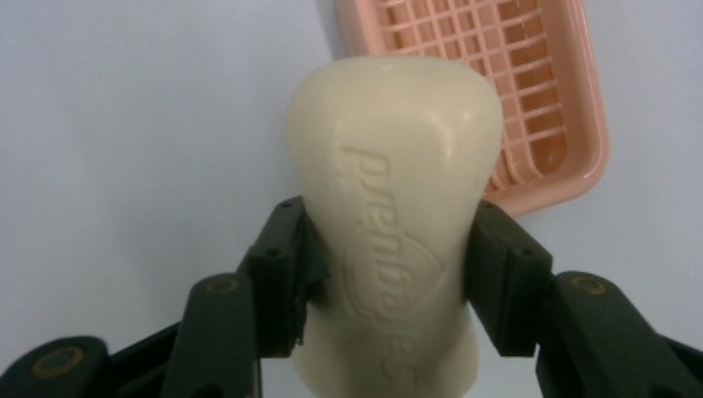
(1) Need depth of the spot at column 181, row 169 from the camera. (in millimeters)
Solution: 161 mm
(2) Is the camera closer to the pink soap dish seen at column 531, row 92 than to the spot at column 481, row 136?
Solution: nope
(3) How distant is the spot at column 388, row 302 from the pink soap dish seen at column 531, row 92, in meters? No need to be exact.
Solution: 0.13 m
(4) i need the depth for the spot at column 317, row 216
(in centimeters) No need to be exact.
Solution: 9 cm
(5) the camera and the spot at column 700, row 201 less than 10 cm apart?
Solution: nope
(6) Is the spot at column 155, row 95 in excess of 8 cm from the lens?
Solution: yep
